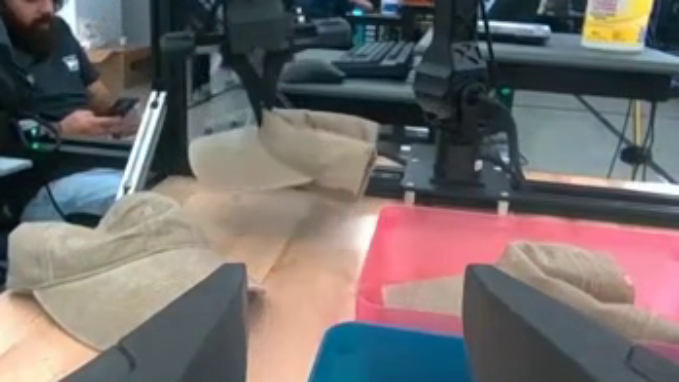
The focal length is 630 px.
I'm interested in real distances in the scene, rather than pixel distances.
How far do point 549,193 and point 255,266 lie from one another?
1.346 feet

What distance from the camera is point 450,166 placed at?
0.778m

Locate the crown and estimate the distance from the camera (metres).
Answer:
(74,248), 0.484 metres

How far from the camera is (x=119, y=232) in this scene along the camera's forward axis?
503 mm

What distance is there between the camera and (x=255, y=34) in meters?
0.577

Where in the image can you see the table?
(292, 297)

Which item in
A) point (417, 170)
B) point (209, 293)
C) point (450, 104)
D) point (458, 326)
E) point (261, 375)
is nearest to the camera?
point (209, 293)

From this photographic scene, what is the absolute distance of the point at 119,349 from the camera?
7.1 cm

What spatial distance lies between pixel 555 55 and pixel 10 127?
0.860 metres

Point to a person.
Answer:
(45, 43)

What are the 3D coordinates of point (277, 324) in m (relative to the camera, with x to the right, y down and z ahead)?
(-0.049, 0.104, 0.490)

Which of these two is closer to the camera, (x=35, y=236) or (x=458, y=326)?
(x=458, y=326)

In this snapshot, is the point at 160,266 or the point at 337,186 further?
the point at 337,186

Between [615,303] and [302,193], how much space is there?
0.389 meters

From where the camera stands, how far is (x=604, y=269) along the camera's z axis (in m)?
0.494

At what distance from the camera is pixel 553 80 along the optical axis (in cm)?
107.2

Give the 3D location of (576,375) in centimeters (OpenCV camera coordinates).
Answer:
(2.7, 2.1, 7.2)

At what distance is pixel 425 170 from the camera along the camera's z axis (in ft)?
2.715

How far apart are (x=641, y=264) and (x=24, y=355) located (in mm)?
491

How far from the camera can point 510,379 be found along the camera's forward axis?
0.291 ft
